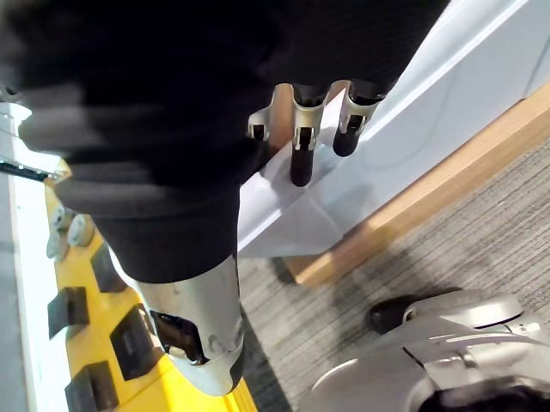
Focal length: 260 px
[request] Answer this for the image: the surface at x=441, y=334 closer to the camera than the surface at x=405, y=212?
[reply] yep
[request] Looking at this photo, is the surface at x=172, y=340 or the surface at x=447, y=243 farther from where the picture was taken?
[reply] surface at x=447, y=243
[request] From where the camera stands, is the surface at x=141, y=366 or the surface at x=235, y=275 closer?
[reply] surface at x=235, y=275
